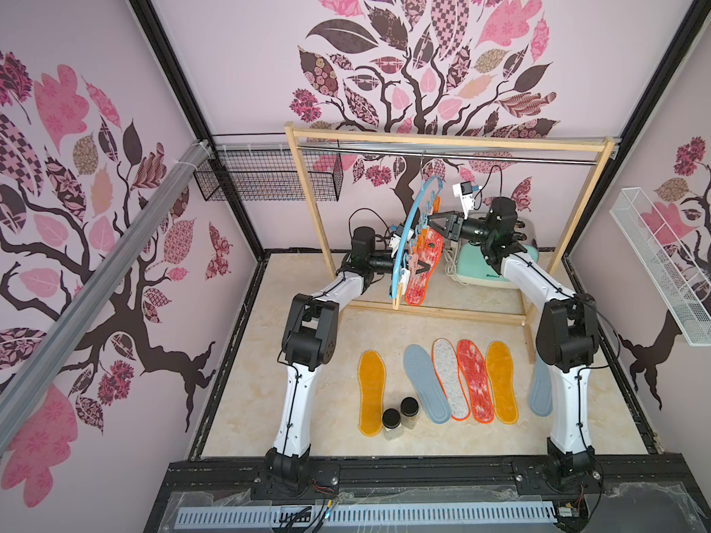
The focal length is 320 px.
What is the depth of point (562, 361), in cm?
59.5
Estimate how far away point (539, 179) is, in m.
1.059
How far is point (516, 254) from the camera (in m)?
0.724
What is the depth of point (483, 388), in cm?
89.4
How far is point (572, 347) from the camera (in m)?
0.599
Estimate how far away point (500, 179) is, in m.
0.699
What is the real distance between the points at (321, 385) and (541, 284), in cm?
63.8
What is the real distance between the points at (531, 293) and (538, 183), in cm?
57.0
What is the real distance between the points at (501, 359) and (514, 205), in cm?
45.8
